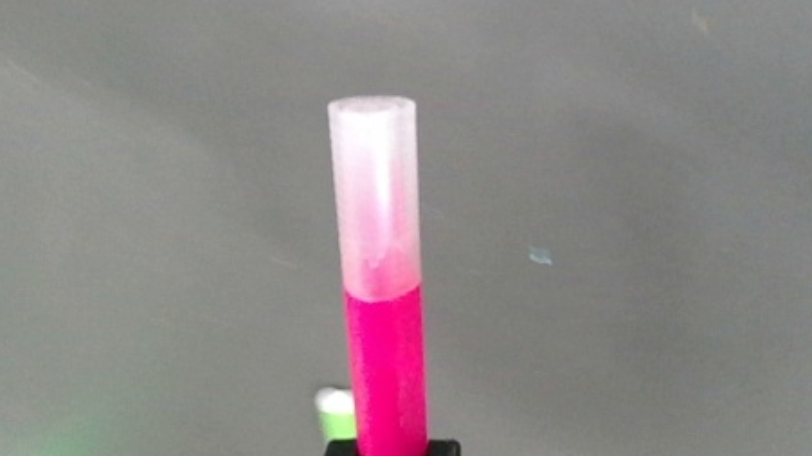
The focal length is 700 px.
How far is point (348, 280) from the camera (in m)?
0.128
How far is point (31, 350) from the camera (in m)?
0.414
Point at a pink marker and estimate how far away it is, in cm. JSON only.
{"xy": [371, 127], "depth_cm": 11.3}
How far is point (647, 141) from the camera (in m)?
0.263
